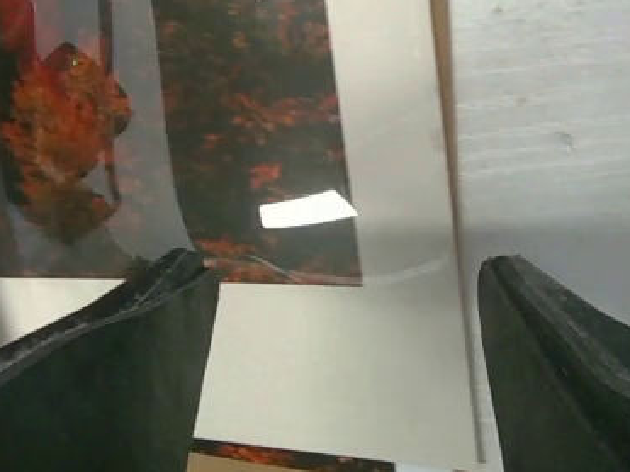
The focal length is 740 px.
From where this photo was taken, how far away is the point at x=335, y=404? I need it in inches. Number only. 8.1
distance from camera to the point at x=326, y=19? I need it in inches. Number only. 6.8
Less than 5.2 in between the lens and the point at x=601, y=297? No.
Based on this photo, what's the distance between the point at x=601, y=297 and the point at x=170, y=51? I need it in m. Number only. 0.124
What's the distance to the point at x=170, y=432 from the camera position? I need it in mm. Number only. 122
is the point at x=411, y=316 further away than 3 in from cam Yes.
